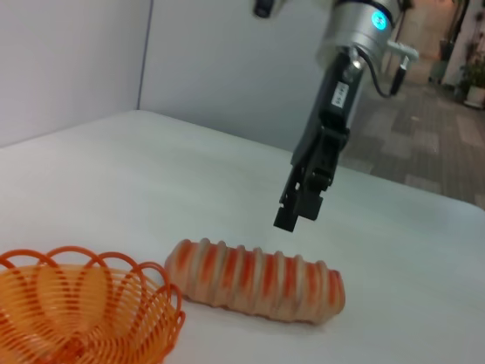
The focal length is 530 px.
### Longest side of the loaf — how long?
The length of the loaf is about 15.2cm.

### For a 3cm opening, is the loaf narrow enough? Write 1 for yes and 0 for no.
0

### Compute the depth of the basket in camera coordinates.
The image puts the basket at a depth of 38.7cm.

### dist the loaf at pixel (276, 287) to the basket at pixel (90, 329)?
The basket at pixel (90, 329) lies at a distance from the loaf at pixel (276, 287) of about 14.1cm.

